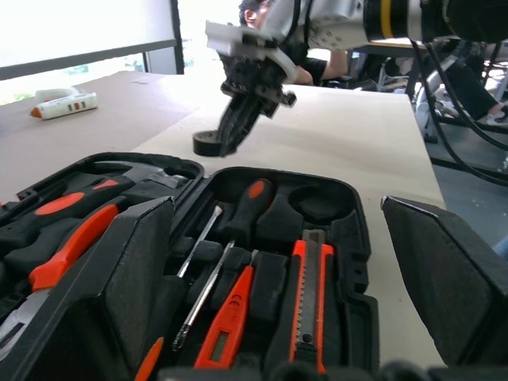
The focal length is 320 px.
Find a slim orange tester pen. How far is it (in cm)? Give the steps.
Position in the image: (225, 329)
Edges: (217, 314), (245, 326)
Size in the image = √((245 − 217)² + (326 − 314)²) = 30 px
Physical size ≈ 1.7 cm
Distance from the camera = focal length × physical size / size in the image = 320 × 1.7 / 30 = 18.1 cm
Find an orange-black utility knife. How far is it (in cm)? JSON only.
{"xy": [305, 305], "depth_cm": 18.2}
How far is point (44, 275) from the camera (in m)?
0.186
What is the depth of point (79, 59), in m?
1.012
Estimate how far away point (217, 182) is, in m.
0.300
